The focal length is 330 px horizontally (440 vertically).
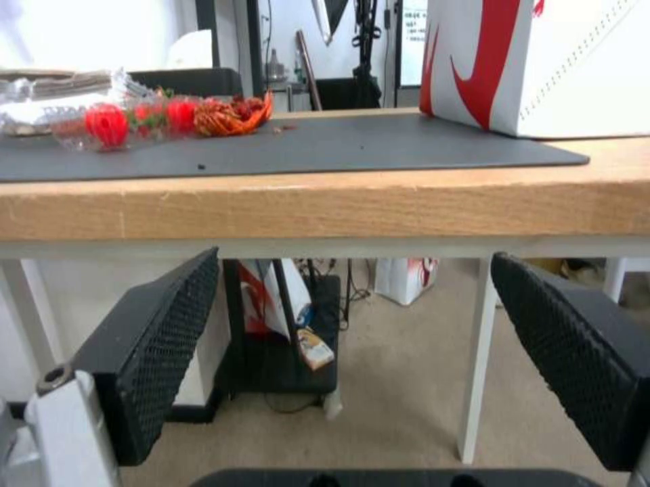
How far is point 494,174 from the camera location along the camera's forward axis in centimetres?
16.7

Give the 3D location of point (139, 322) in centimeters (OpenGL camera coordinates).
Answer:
(-4.7, -1.4, -8.2)

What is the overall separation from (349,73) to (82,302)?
208.3 cm

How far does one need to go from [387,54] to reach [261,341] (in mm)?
1704

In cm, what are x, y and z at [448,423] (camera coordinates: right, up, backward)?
(39.0, -42.9, -105.1)

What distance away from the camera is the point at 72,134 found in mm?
295

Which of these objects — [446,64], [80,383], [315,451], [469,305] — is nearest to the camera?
[80,383]

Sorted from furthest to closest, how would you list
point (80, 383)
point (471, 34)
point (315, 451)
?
point (315, 451) > point (471, 34) > point (80, 383)

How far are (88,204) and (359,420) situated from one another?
3.335 ft

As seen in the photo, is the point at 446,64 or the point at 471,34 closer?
the point at 471,34

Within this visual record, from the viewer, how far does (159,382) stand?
8.2 centimetres

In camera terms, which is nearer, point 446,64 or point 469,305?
point 446,64

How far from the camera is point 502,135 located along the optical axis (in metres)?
0.263

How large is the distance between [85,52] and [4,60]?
7.77 inches

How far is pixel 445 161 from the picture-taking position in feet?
0.628

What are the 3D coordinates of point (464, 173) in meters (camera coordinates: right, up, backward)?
(0.072, 0.029, -0.173)

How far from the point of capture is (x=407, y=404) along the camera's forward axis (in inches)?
43.81

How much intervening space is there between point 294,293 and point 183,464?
538mm

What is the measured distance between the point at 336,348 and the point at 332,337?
2.05 inches

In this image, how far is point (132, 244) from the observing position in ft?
0.628

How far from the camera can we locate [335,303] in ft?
4.708

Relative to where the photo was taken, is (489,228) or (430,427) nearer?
(489,228)

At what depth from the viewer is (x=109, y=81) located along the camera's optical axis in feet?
1.435
